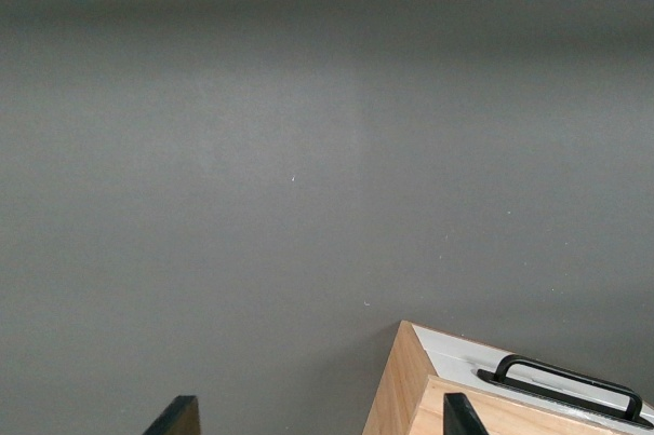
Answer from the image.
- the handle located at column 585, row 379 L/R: right
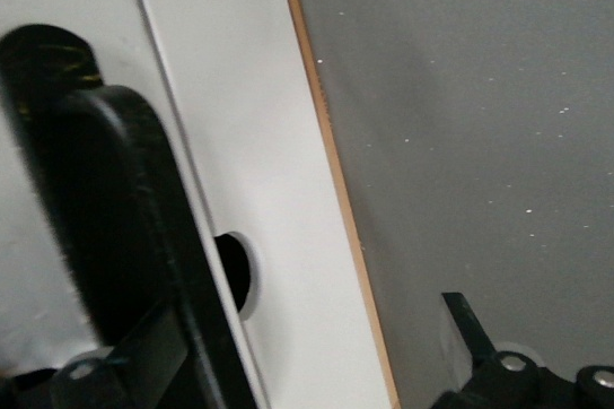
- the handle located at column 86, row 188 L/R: left
